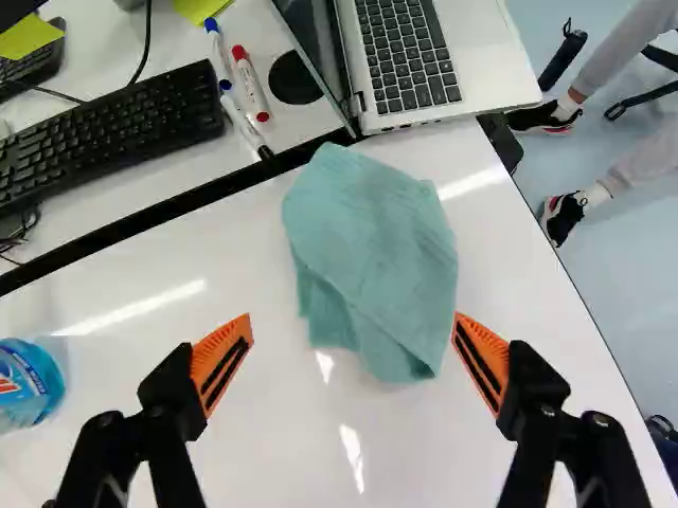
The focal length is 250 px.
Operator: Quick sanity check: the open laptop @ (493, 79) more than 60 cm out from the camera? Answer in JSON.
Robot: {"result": false}
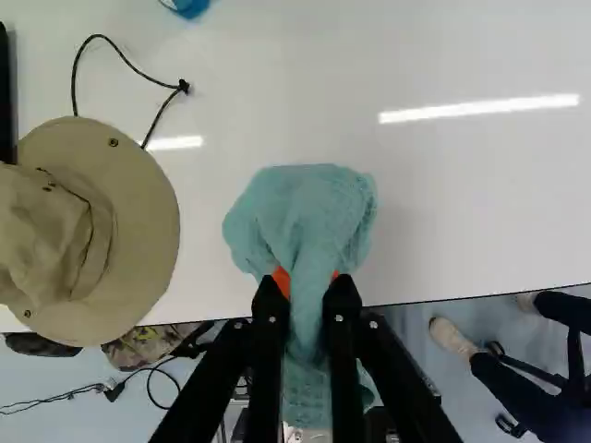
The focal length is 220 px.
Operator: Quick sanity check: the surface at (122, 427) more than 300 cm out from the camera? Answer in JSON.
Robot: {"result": false}
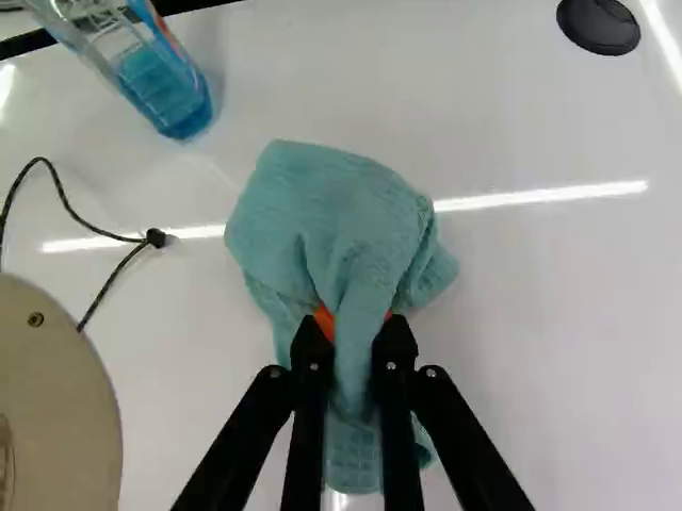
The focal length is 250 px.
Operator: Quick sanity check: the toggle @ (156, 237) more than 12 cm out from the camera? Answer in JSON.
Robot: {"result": true}
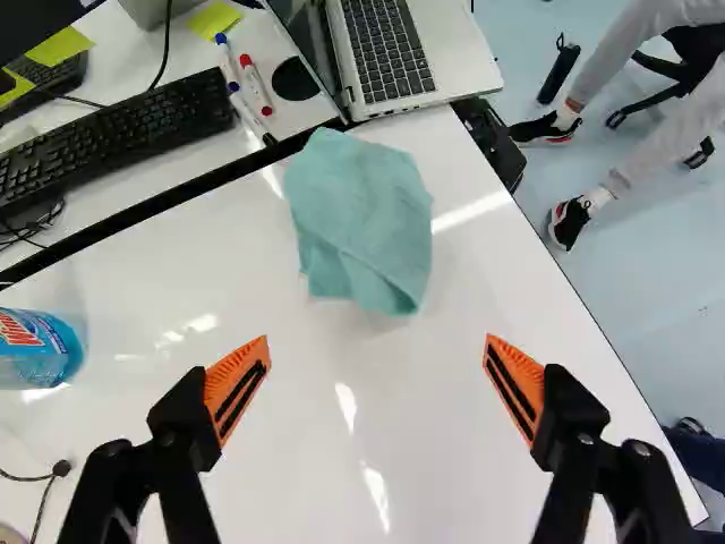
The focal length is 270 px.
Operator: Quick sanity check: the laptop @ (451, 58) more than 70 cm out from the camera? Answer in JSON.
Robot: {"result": false}
